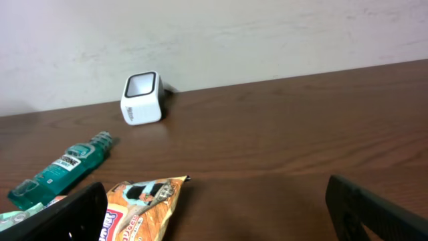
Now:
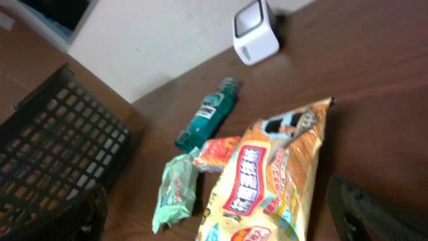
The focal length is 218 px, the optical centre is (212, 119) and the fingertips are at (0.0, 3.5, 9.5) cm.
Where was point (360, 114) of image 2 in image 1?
[205, 192]
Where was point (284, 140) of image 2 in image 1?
[141, 207]
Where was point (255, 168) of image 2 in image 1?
[105, 234]
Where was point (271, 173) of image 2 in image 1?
[120, 239]
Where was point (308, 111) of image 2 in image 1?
[167, 183]
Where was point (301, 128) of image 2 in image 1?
[158, 198]
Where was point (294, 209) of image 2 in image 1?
out of view
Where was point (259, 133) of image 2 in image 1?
[119, 197]
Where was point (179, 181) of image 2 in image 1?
out of view
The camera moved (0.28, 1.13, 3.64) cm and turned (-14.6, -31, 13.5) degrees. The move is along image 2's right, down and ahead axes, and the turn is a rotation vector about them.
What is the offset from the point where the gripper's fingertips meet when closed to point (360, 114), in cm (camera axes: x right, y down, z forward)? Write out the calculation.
In image 1: (205, 192)
Lens distortion: small
Without the rotation = (205, 192) rotated by (14.6, 31, -13.5) degrees = (343, 124)
Shift in x = 343 - 360 = -17 px
Pixels from centre = 343 - 212 = 131 px
Depth = (focal length · move right - pixels from centre · move ahead) / shift = (218 · 0.28 - 131 · 3.64) / (-17) = (61.04 - 476.84) / (-17) = -415.8 / (-17) = 24.5 cm
Right of the camera ≈ 16.9 cm
Down from the camera ≈ -0.6 cm
From the fingertips = (right, down, depth) - fingertips = (16.9, -0.6, 24.5) - (0.0, 3.5, 9.5) = (16.9, -4.1, 15.0) cm
Between the fingers? no
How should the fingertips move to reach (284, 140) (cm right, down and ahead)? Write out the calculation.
In image 1: (141, 207)
Lens distortion: small
Without the rotation = (141, 207) rotated by (14.6, 31, -13.5) degrees = (277, 146)
Shift in x = 277 - 284 = -7 px, too small to triangulate
Depth by eye ≈ 22.3 cm
Right of the camera = (x - centre x) · depth / focal length = (284 - 212) · 22.3 / 218 = 7.4 cm
Down from the camera = (y - centre y) · depth / focal length = (140 - 119) · 22.3 / 218 = 2.1 cm
From the fingertips = (right, down, depth) - fingertips = (7.4, 2.1, 22.3) - (0.0, 3.5, 9.5) = (7.4, -1.4, 12.8) cm
Between the fingers? no
